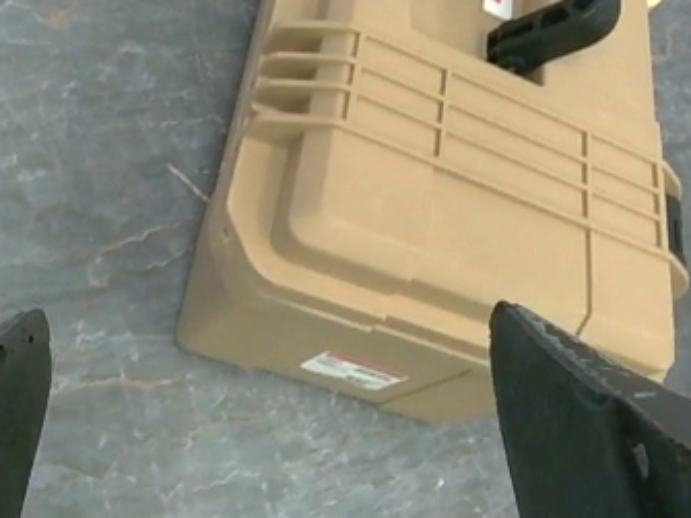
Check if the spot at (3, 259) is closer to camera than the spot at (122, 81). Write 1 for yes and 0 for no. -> 1
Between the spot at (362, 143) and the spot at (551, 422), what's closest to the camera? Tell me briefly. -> It looks like the spot at (551, 422) is nearer.
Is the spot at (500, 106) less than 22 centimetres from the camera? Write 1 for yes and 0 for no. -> 0
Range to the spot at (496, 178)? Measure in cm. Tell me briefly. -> Depth: 38.2 centimetres.
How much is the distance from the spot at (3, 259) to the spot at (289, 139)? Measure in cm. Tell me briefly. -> Close to 22.6 centimetres.
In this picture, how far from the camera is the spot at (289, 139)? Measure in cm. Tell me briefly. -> It's about 35.8 centimetres away.
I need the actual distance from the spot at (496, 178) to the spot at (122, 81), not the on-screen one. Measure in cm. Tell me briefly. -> approx 30.1 centimetres
